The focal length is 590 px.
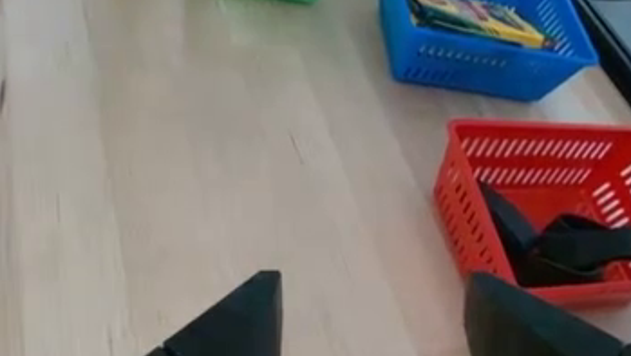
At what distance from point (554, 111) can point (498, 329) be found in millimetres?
420

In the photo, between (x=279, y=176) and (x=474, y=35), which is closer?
(x=279, y=176)

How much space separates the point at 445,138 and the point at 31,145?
26.4 cm

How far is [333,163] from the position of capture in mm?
375

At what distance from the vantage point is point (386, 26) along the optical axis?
455mm

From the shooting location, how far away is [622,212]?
391mm

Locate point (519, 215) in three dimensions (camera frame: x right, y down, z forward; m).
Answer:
(0.127, 0.024, 0.362)

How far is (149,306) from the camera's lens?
0.289 m

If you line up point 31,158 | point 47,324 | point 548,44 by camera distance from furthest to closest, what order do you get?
point 548,44
point 31,158
point 47,324

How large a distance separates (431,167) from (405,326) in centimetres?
12.0

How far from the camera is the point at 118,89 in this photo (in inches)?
14.33

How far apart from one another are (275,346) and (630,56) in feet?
1.735

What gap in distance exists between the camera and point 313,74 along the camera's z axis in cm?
41.7

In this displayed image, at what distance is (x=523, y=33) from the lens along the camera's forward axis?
0.446 meters

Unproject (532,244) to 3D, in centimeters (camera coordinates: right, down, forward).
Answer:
(13.0, 4.0, 34.9)

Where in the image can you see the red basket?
(574, 203)

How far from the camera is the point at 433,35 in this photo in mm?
392

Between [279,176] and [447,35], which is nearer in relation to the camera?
[279,176]
